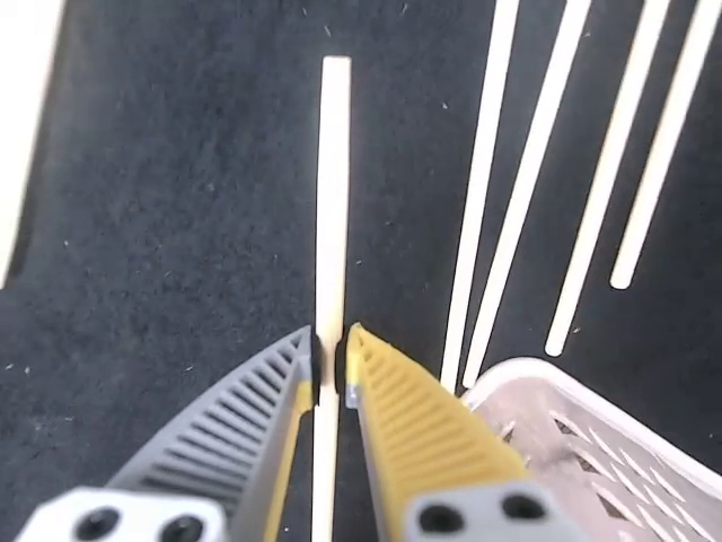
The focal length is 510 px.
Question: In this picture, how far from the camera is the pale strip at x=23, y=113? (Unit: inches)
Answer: 6.1 in

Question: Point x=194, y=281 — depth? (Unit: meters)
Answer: 0.179 m

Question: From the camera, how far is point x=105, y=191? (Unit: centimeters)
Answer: 16.6 cm

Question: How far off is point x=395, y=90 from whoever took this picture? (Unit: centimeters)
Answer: 15.3 cm

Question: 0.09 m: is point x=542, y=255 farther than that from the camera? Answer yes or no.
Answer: Yes

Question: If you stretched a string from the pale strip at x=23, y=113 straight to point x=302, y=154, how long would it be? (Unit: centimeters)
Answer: 8.5 cm

